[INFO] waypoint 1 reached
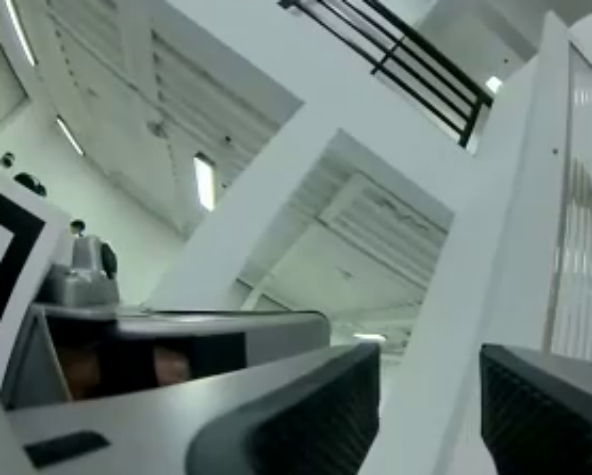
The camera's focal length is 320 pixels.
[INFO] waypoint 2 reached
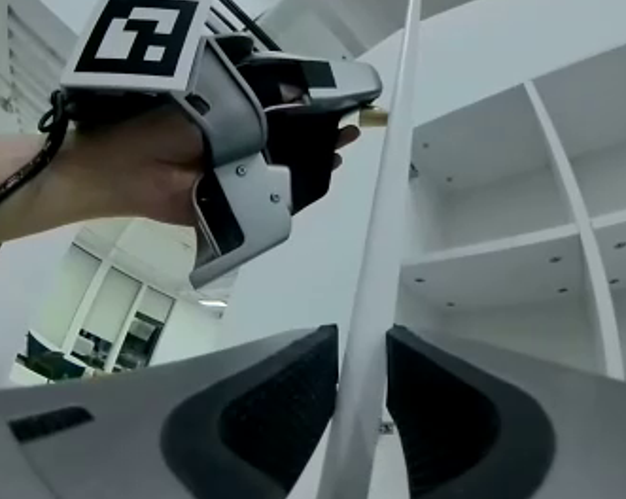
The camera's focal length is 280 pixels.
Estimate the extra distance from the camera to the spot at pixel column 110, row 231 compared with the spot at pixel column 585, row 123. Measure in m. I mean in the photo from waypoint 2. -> 4.05 meters
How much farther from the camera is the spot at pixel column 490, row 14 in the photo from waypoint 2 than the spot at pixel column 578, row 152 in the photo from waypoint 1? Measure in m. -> 0.72 meters
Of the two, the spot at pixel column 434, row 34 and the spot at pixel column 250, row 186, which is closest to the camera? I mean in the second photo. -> the spot at pixel column 250, row 186
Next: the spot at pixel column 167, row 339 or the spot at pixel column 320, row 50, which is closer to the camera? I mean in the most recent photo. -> the spot at pixel column 320, row 50
